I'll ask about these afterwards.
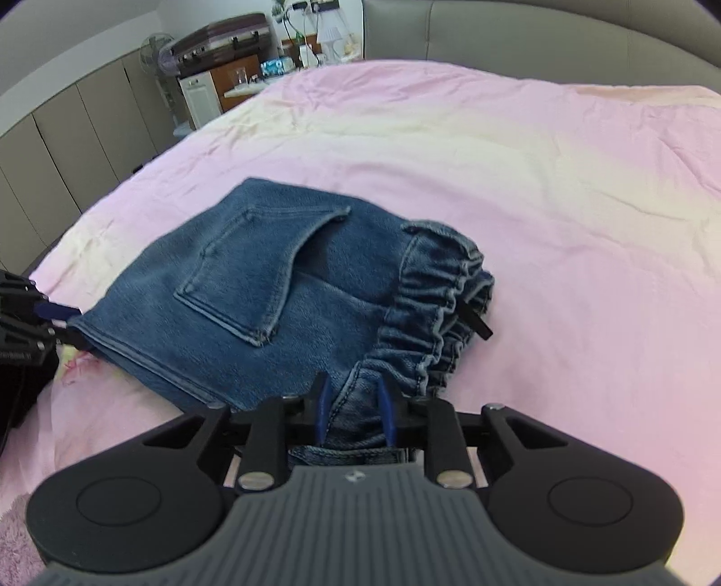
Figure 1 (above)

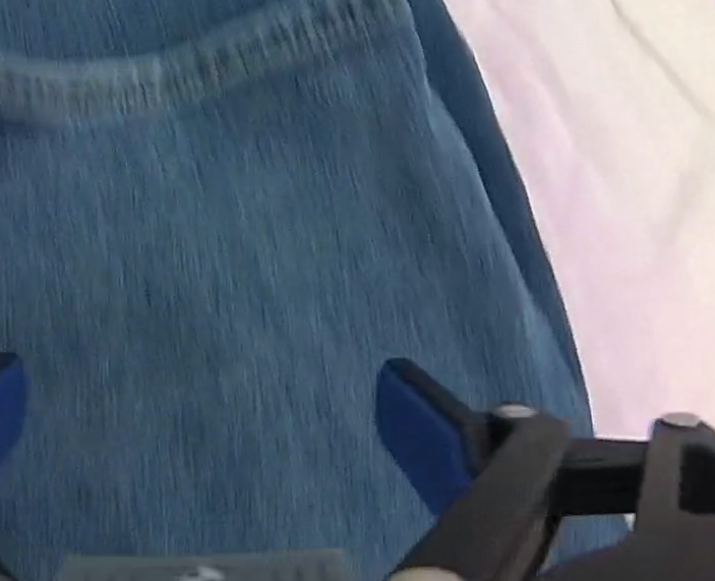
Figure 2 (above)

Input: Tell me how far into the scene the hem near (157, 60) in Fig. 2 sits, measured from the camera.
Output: The hem near (157, 60) in Fig. 2 is at a depth of 21.8 centimetres.
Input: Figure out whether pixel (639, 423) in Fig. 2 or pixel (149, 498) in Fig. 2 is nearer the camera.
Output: Depth-wise, of pixel (149, 498) in Fig. 2 and pixel (639, 423) in Fig. 2, the nearer is pixel (149, 498) in Fig. 2.
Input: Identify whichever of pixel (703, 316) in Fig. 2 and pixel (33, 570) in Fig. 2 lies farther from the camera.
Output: Looking at pixel (703, 316) in Fig. 2 and pixel (33, 570) in Fig. 2, the one further back is pixel (703, 316) in Fig. 2.
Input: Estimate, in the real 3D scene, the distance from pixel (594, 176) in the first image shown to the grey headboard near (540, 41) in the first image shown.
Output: The Euclidean distance from pixel (594, 176) in the first image shown to the grey headboard near (540, 41) in the first image shown measures 64.6 centimetres.
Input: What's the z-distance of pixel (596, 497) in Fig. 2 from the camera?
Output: Pixel (596, 497) in Fig. 2 sits 9.3 centimetres from the camera.
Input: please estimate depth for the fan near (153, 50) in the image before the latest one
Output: The z-distance from the camera to the fan near (153, 50) in the image before the latest one is 153.0 centimetres.
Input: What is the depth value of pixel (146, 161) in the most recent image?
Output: The camera is separated from pixel (146, 161) in the most recent image by 20.8 centimetres.
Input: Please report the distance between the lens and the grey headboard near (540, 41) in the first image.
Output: From where the picture was taken, the grey headboard near (540, 41) in the first image is about 60.4 centimetres away.
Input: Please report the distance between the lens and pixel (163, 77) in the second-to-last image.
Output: The distance between the camera and pixel (163, 77) in the second-to-last image comes out to 176.8 centimetres.
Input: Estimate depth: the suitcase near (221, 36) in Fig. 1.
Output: The suitcase near (221, 36) in Fig. 1 has a depth from the camera of 112.0 centimetres.
